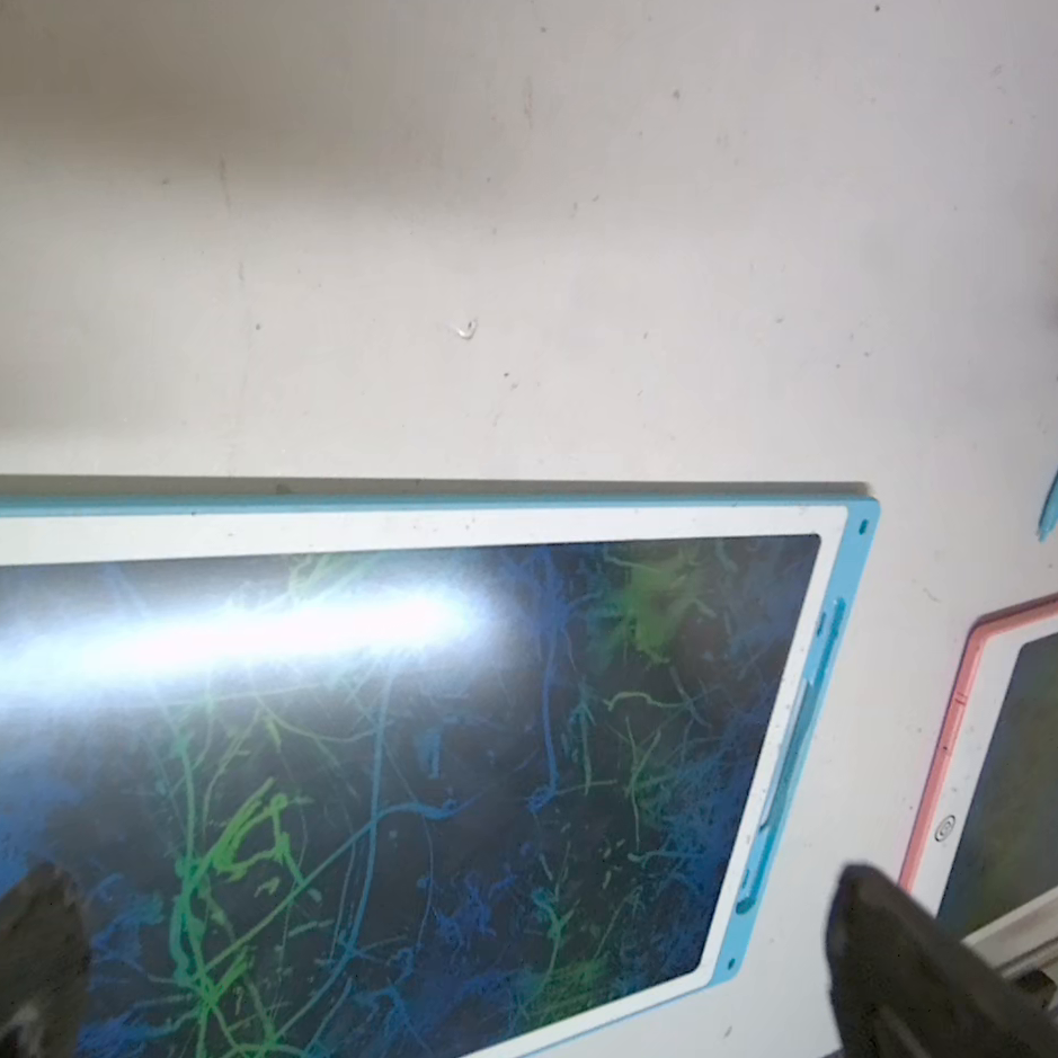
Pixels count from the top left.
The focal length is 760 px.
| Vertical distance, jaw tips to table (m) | 0.091 |
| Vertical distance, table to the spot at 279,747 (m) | 0.000 |
